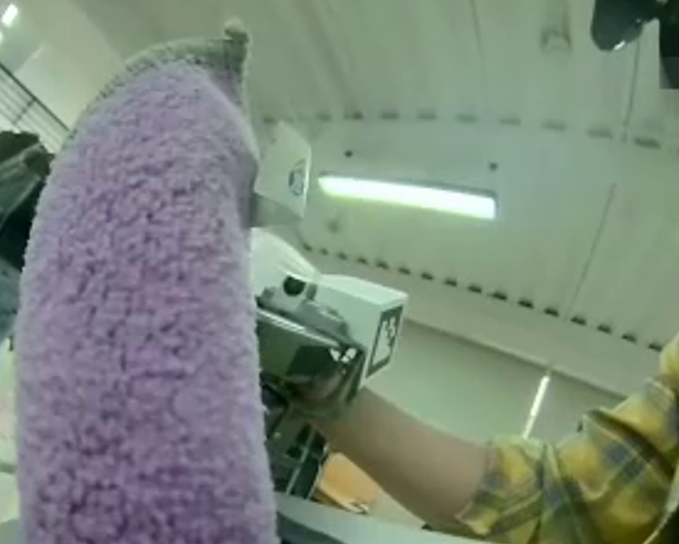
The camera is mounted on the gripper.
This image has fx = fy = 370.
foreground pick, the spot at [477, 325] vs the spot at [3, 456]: the spot at [3, 456]
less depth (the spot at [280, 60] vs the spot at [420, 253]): the spot at [280, 60]
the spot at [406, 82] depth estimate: 2.4 metres
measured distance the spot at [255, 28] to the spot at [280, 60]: 0.3 metres
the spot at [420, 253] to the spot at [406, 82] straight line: 2.0 metres
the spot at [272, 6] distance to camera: 2.1 metres
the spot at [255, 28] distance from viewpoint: 2.3 metres
